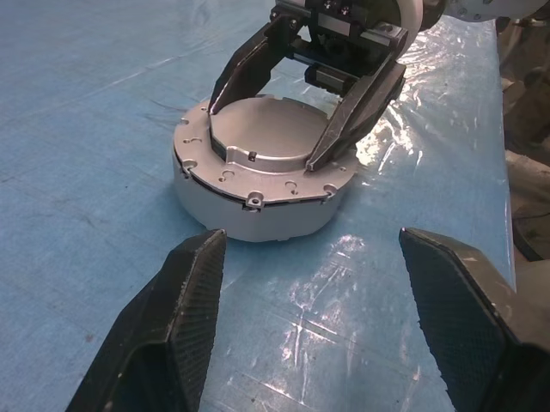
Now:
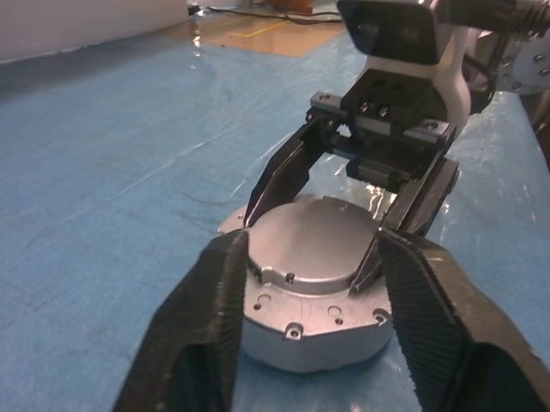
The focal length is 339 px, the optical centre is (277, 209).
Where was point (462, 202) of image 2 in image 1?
[414, 126]
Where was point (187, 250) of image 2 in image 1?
[150, 144]
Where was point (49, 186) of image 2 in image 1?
[16, 84]
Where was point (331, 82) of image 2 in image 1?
hidden
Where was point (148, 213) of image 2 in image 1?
[115, 113]
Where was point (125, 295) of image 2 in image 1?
[88, 176]
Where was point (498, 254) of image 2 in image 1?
[434, 168]
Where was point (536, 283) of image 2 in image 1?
[461, 192]
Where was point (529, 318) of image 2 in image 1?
[447, 216]
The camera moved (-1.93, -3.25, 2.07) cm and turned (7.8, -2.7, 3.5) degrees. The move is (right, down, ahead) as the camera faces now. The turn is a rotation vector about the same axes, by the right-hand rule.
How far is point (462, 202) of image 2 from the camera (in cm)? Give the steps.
Same point in image 1: (414, 126)
Lens distortion: small
With the camera's turn undone = (414, 126) rotated by (-7.8, 2.7, -3.5) degrees = (425, 164)
Shift in y = 164 - 202 = -38 px
Pixels from centre = 164 - 209 = -45 px
Depth = (focal length * move down - pixels from centre * move ahead) / shift = (339 * (-3.25) - (-45) * 2.07) / (-38) = (-1101.75 - (-93.15)) / (-38) = -1008.6 / (-38) = 26.5 cm
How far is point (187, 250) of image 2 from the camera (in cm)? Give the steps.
Same point in image 1: (150, 144)
Lens distortion: small
With the camera's turn undone = (150, 144) rotated by (-7.8, 2.7, -3.5) degrees = (167, 199)
Shift in y = 199 - 250 = -51 px
Pixels from centre = 199 - 209 = -10 px
Depth = (focal length * move down - pixels from centre * move ahead) / shift = (339 * (-3.25) - (-10) * 2.07) / (-51) = (-1101.75 - (-20.7)) / (-51) = -1081.05 / (-51) = 21.2 cm
